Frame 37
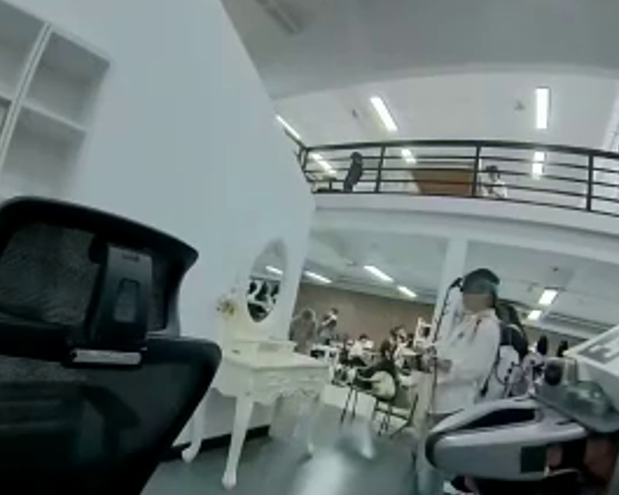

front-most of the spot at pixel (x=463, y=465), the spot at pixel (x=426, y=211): The spot at pixel (x=463, y=465).
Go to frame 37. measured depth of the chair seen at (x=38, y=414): 0.33 m.
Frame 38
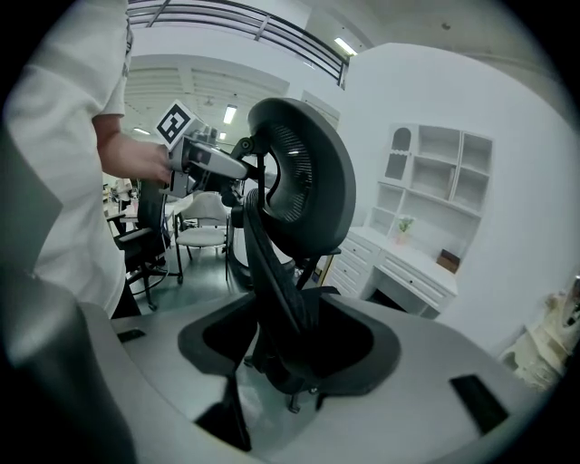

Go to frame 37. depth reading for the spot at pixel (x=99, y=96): 1.24 m.
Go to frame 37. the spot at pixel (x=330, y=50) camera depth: 5.67 m.
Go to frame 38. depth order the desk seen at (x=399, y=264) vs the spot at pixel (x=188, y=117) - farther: The desk seen at (x=399, y=264).
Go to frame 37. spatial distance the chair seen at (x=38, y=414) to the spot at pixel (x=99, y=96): 1.31 m.
